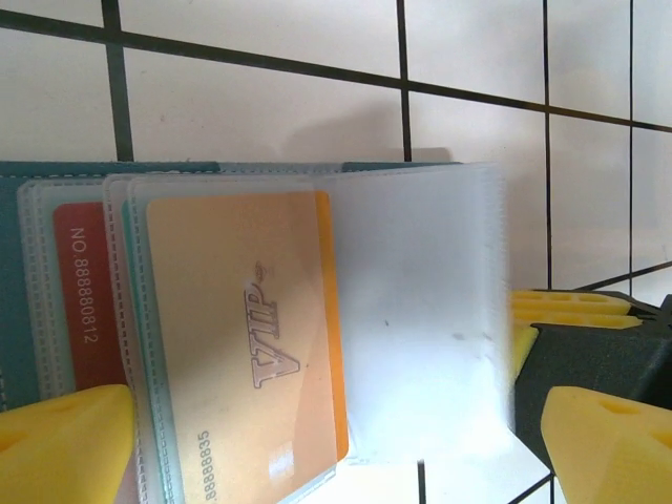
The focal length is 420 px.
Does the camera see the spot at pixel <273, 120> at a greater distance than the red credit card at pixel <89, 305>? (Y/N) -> Y
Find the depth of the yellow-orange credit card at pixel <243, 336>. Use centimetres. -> 10.5 centimetres
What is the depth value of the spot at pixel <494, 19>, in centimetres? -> 18.6 centimetres
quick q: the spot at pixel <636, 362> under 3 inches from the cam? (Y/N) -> N
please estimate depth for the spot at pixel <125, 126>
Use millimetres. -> 106 millimetres
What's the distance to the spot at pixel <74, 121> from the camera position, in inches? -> 3.9 inches
